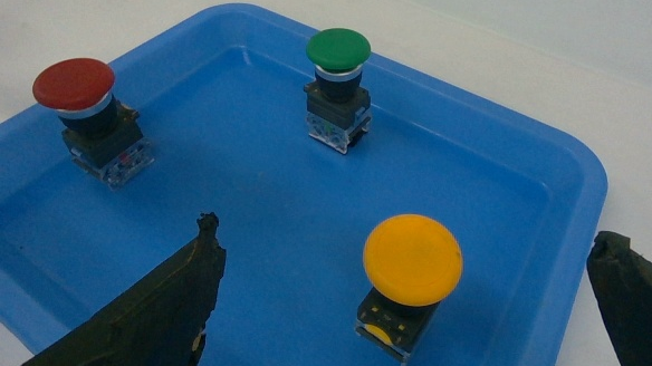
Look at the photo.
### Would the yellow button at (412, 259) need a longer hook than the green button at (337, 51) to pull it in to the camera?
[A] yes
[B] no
B

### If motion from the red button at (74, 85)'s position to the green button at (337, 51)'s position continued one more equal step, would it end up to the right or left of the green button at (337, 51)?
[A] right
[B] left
A

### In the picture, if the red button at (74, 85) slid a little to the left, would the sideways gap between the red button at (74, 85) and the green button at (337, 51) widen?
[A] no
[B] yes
B

